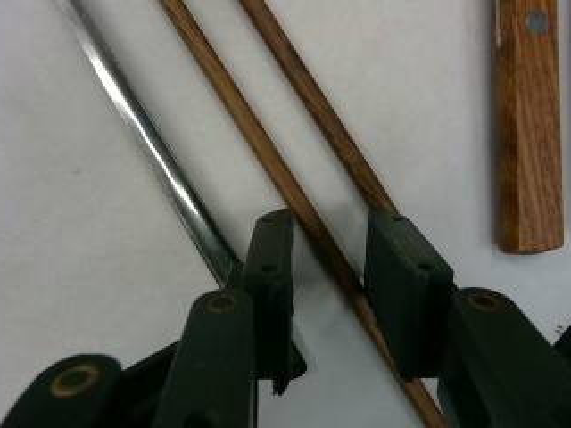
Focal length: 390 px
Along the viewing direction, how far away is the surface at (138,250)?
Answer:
Approximately 4.3 in.
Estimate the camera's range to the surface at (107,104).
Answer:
The surface at (107,104) sits about 4.2 in away.
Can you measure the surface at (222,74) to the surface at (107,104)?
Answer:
That's roughly 1.3 in.
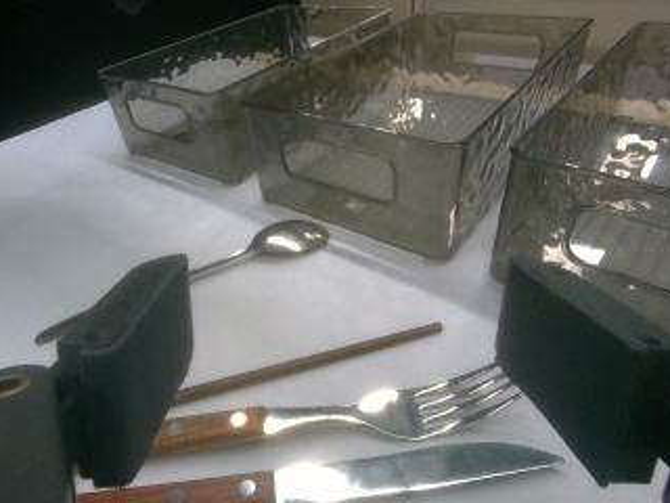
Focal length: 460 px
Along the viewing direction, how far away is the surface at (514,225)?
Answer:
Approximately 9.2 in.
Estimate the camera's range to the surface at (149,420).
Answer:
The surface at (149,420) sits about 2.9 in away.
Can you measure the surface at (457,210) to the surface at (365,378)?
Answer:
That's roughly 4.2 in.
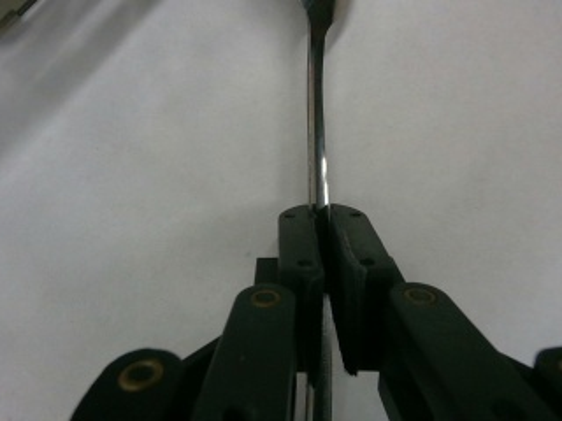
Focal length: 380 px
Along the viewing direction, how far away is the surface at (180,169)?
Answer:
Approximately 4.4 in.
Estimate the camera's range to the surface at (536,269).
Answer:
The surface at (536,269) sits about 4.6 in away.
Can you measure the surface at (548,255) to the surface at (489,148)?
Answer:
That's roughly 1.5 in.
